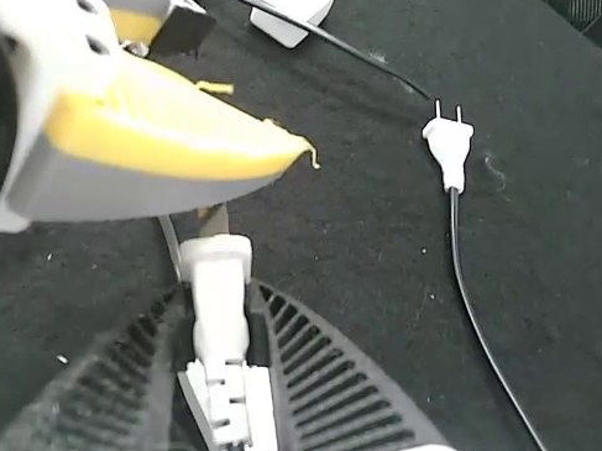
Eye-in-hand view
Q1. Can you tell how far the point at (x=14, y=24) is from the camera? Answer in inches. Round it.
A1. 3 in.

Q2. For the point at (x=24, y=303) and the point at (x=151, y=105), how much farther from the camera is the first? Answer in inches. Round it.
A2. 4 in.

Q3. Okay, the point at (x=591, y=400) versus the point at (x=134, y=357): which one's closer to the camera?
A3. The point at (x=134, y=357).

